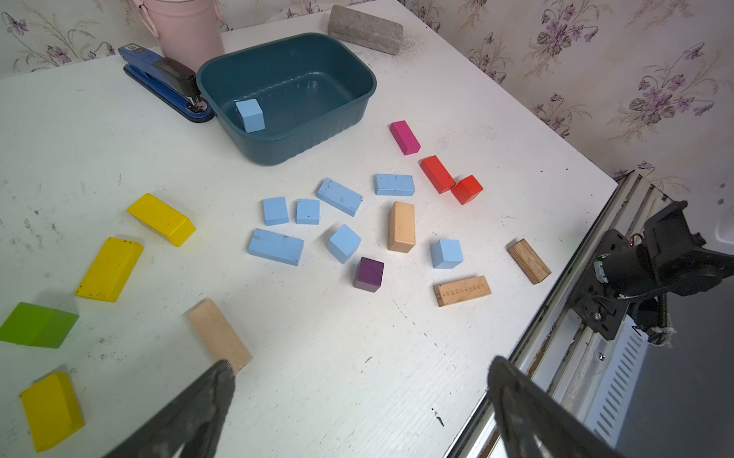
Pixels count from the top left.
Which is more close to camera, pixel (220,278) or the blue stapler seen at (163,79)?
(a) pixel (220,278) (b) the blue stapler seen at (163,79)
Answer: a
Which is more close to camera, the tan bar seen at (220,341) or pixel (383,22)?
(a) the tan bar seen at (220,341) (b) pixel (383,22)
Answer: a
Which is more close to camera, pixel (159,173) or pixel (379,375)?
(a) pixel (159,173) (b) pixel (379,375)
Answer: b
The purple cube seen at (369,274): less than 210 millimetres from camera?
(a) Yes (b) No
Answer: b
